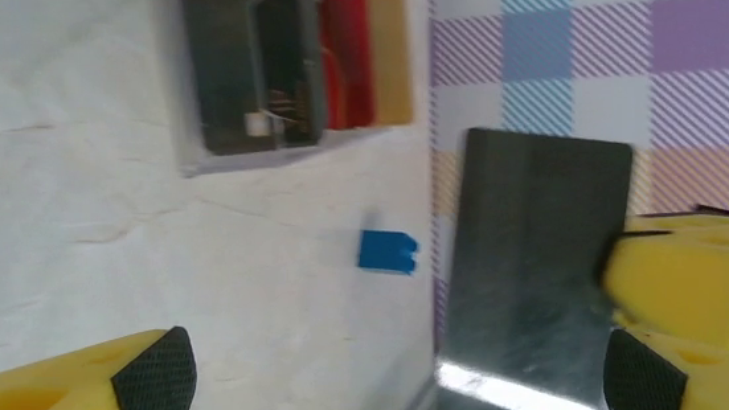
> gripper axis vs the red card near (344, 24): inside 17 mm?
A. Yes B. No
B
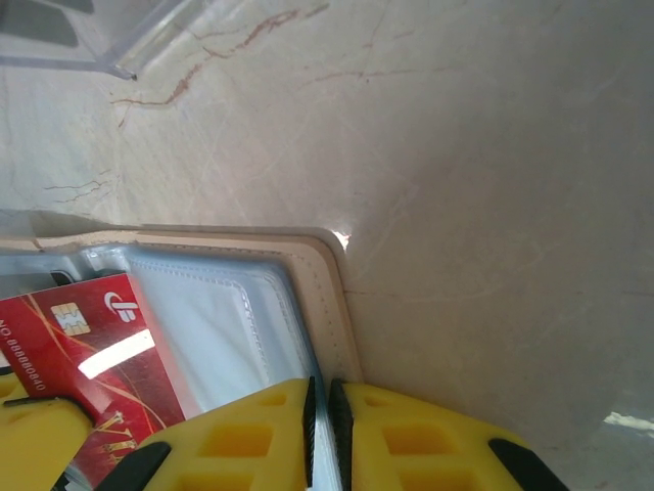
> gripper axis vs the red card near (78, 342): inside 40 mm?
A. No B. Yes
A
